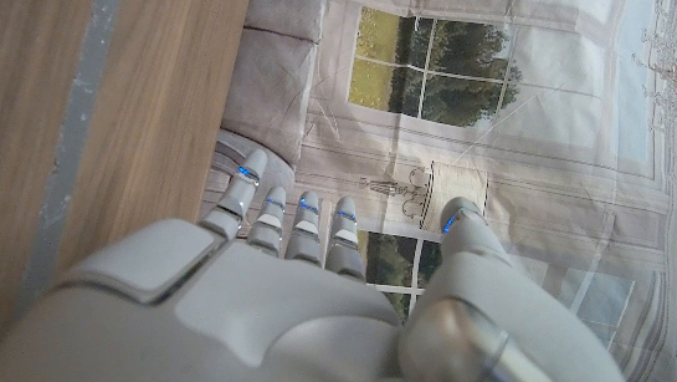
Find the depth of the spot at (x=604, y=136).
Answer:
Maybe 0.483 m.
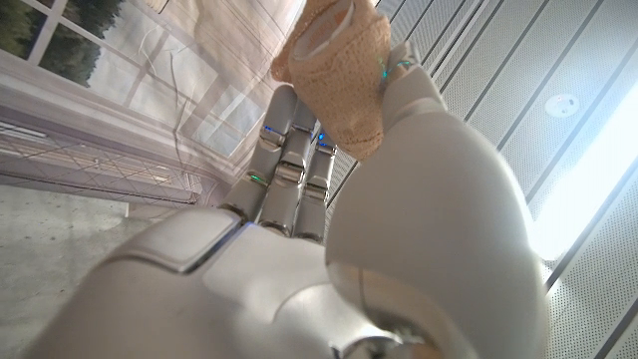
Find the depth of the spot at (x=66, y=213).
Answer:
Maybe 0.543 m.
